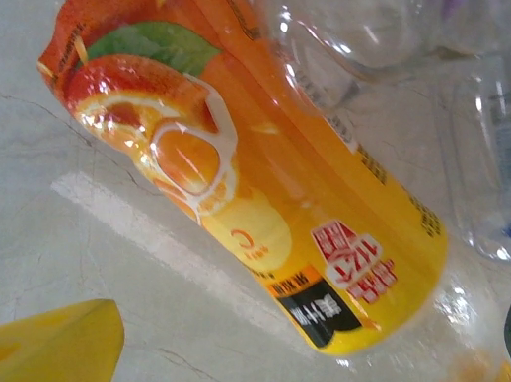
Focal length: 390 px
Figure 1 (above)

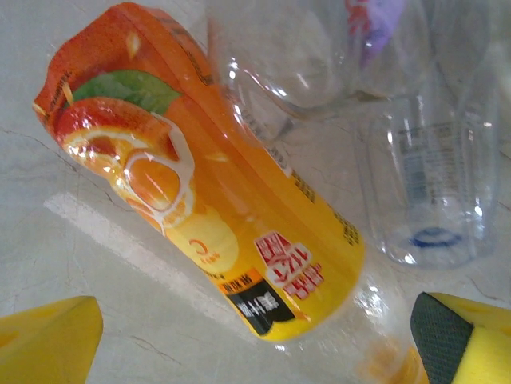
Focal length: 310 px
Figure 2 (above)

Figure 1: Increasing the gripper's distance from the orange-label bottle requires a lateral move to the right.
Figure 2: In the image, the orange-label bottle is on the left.
